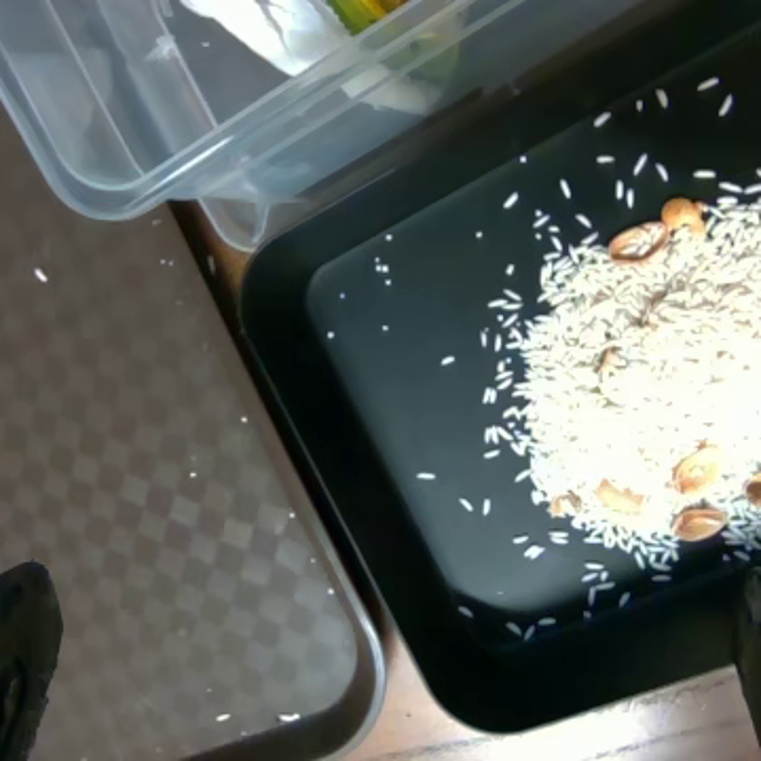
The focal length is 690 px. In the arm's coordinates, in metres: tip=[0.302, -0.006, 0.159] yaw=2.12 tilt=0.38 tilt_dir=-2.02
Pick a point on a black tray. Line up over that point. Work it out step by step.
Black tray: at (385, 415)
Where the gripper would land: (484, 422)
Offset right in the image ~ -0.038 m
Offset up in the image ~ 0.001 m
Image right, in the arm's axes = (cos(yaw), sin(yaw)) = (cos(2.12), sin(2.12)) = (-0.522, 0.853)
Image up, in the arm's axes = (-sin(yaw), cos(yaw)) = (-0.853, -0.522)
Move = offset right * image right + offset up * image up = -0.038 * (-0.522, 0.853) + 0.001 * (-0.853, -0.522) = (0.019, -0.033) m
Target = tip + move = (0.302, -0.006) + (0.019, -0.033) = (0.321, -0.039) m
Distance to move = sqrt(0.019**2 + (-0.033)**2) = 0.038 m
Already lined up (within 0.02 m)? 0.038 >= 0.02, so no
